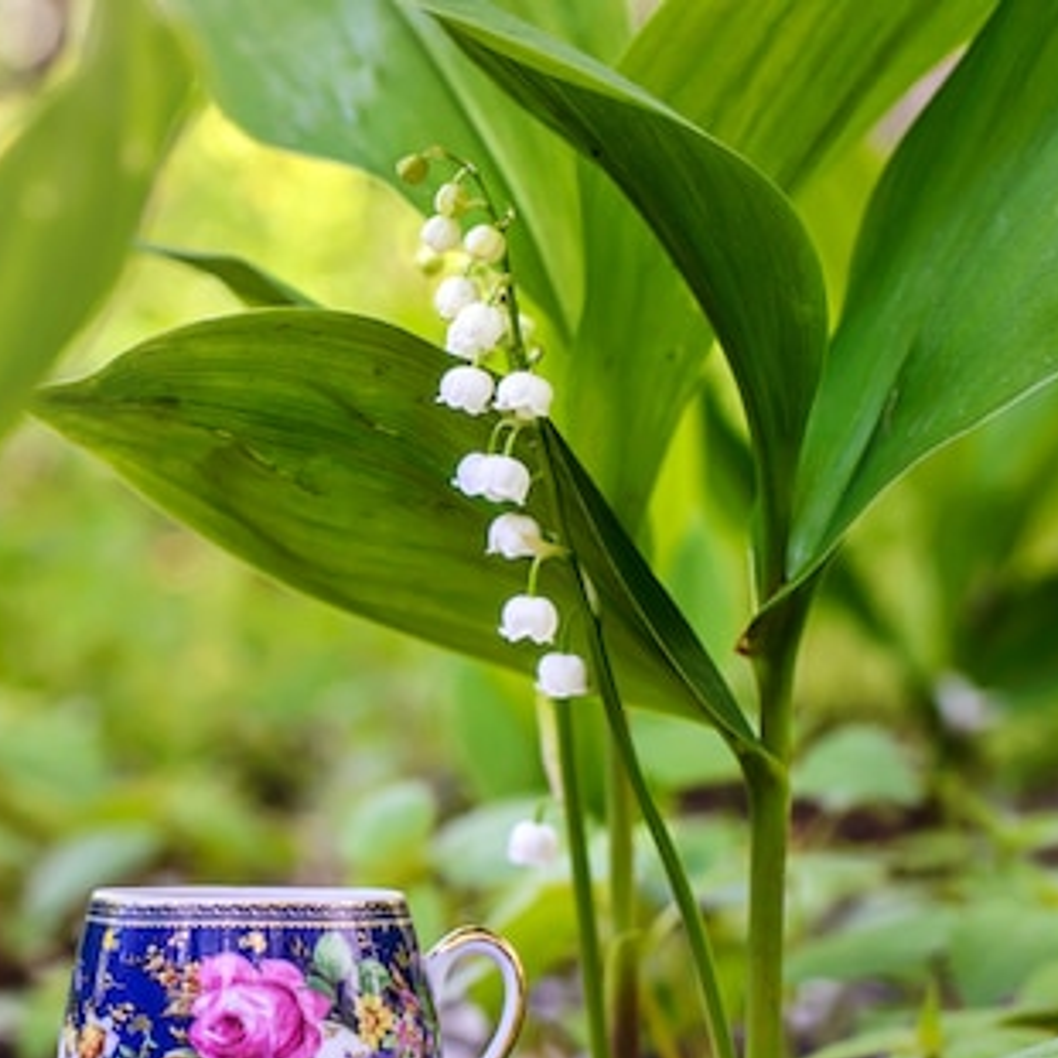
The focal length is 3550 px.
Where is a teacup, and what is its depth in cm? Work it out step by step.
Pixel: (264, 1028)
Opposite edges: (63, 1032), (517, 1028)
Apparent span = √((517 − 63)² + (1032 − 1028)²) = 454 px
Real span ≈ 7.1 cm
Depth = focal length × real span ÷ apparent span = 3550 × 7.1 ÷ 454 = 55.5 cm
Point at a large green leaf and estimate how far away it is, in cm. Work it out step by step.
Pixel: (363, 489)
Opposite edges: (117, 360), (738, 721)
Apparent span = √((738 − 117)² + (721 − 360)²) = 718 px
Real span ≈ 12.0 cm
Depth = focal length × real span ÷ apparent span = 3550 × 12.0 ÷ 718 = 59.3 cm
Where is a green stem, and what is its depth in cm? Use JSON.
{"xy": [769, 899], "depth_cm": 60.7}
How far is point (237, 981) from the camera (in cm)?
55.4
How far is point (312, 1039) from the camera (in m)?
0.55
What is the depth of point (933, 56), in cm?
60.2
